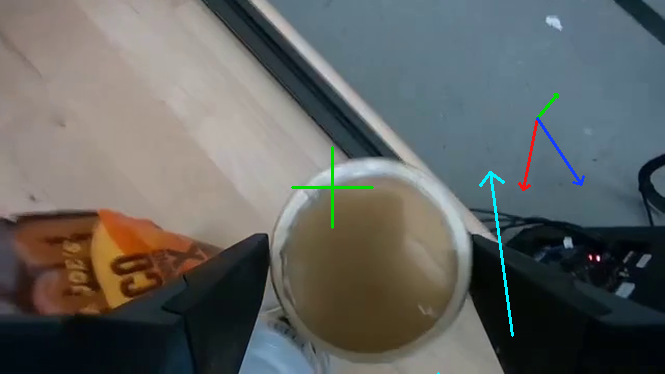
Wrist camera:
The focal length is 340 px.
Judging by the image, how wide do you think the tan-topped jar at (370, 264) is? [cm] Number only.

5.7

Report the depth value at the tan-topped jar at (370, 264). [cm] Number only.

9.6

